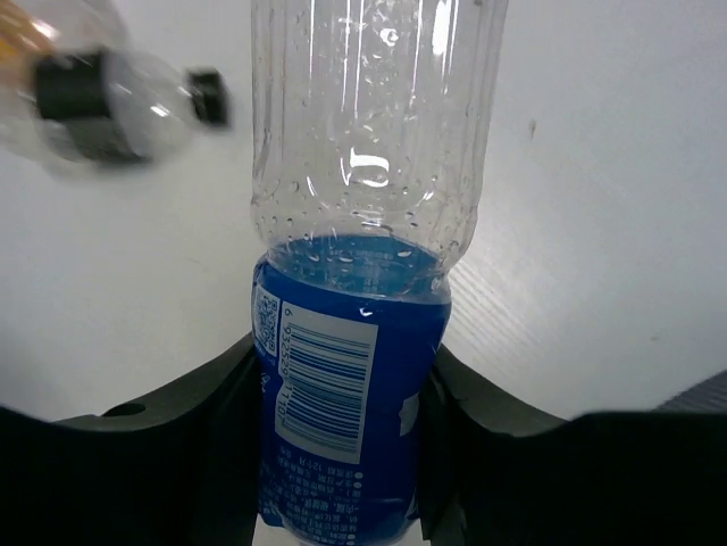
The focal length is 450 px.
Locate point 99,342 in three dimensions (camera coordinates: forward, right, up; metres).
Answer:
(0.295, -0.177, -0.042)

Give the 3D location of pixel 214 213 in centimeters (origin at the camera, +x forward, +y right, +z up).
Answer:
(28.9, -9.7, 4.3)

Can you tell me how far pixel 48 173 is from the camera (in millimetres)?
300

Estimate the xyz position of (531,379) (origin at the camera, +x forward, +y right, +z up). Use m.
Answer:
(0.269, 0.102, -0.060)

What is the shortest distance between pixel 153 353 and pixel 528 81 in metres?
0.295

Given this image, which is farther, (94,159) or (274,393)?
(94,159)

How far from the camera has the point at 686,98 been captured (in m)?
0.263

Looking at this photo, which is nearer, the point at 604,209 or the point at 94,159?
the point at 604,209

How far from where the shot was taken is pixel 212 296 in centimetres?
28.8

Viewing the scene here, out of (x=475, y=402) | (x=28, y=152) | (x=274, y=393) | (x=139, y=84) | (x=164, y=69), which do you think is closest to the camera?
(x=475, y=402)

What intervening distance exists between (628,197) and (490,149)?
8.7 centimetres

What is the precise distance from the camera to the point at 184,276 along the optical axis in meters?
0.290

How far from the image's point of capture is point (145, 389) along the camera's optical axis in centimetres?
29.2

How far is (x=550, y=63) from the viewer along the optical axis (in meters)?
0.270

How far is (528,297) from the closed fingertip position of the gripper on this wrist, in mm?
161

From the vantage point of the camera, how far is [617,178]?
0.266m

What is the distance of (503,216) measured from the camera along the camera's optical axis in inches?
10.70

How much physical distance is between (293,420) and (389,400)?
2.3 centimetres

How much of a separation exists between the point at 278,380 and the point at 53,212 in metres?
0.283

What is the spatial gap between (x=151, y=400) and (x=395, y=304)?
0.051 m

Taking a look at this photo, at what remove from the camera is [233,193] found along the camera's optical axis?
288 mm

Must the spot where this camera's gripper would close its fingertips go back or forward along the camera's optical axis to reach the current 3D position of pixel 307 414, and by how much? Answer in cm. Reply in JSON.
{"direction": "back", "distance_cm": 4.9}

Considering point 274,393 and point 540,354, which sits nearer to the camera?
point 274,393

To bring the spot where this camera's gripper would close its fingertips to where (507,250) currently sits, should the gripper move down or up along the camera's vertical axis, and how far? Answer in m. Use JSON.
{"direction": "up", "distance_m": 0.034}

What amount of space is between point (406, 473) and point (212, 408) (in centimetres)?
5.2

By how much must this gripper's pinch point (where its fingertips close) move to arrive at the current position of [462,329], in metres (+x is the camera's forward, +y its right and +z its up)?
(0.124, 0.067, -0.014)

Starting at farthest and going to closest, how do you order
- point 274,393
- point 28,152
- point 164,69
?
point 28,152 > point 164,69 > point 274,393
